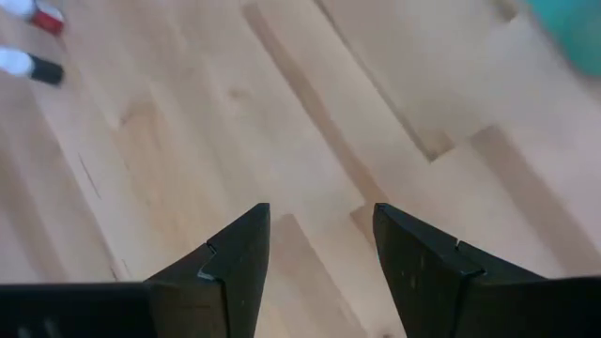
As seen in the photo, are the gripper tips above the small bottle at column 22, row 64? no
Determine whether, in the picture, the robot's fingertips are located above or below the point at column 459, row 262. above
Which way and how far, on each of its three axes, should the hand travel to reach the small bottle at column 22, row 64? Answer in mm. left: 206 mm, up: 50 mm, forward: 128 mm
